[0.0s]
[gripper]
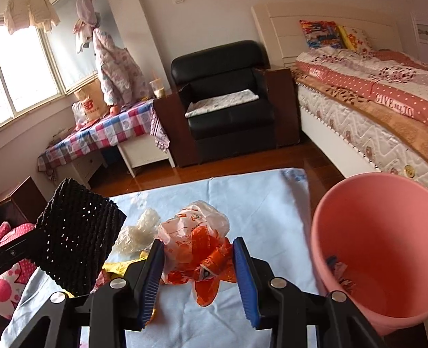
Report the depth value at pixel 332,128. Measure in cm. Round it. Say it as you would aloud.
ninety centimetres
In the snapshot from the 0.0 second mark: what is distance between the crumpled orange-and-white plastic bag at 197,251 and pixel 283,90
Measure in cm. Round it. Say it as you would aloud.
one hundred thirty-three centimetres
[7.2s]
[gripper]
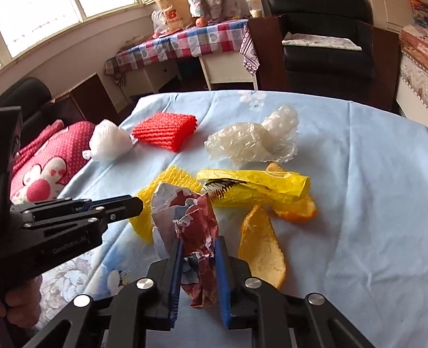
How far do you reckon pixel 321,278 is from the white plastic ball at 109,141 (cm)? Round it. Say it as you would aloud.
twenty-nine centimetres
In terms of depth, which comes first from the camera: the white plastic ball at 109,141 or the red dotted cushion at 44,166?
the white plastic ball
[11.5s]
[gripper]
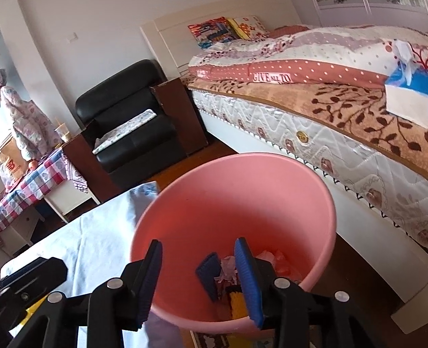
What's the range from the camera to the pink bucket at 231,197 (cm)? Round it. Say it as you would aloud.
thirty-two centimetres
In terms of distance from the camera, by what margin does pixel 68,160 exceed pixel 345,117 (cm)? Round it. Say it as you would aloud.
eighty-one centimetres
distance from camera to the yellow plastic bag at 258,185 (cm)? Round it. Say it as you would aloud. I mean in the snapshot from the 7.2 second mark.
sixteen centimetres
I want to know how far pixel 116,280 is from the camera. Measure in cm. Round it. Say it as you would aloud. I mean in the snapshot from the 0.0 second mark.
seven centimetres
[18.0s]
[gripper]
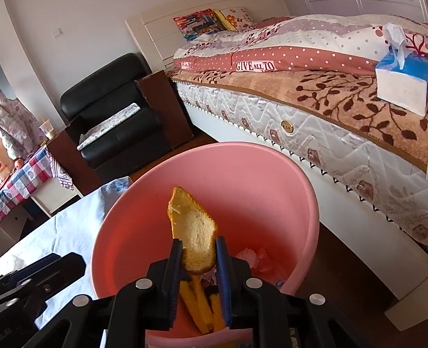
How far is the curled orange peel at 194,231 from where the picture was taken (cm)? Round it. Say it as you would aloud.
fourteen centimetres
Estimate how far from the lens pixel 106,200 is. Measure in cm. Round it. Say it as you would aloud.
thirty centimetres
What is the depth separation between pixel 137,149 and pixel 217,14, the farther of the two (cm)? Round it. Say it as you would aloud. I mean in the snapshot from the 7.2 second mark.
one hundred six centimetres
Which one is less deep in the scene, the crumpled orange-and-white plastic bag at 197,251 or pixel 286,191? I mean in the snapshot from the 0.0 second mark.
the crumpled orange-and-white plastic bag at 197,251
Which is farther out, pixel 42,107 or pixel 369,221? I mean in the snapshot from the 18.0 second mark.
pixel 42,107
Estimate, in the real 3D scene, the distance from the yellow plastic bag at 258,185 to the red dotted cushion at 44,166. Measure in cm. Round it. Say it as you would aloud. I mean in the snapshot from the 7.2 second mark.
ninety-one centimetres
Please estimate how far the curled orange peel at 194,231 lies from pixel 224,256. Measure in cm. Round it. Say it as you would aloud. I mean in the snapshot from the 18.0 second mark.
four centimetres
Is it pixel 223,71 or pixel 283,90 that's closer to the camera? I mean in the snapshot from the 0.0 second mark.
pixel 283,90
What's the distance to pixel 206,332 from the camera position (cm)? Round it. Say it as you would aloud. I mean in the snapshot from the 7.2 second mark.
twelve centimetres
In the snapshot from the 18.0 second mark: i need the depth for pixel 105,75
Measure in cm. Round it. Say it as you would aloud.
one hundred forty-seven centimetres
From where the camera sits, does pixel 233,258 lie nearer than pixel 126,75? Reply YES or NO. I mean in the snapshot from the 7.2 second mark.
YES
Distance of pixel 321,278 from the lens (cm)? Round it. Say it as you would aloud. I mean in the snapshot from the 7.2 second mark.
twelve centimetres
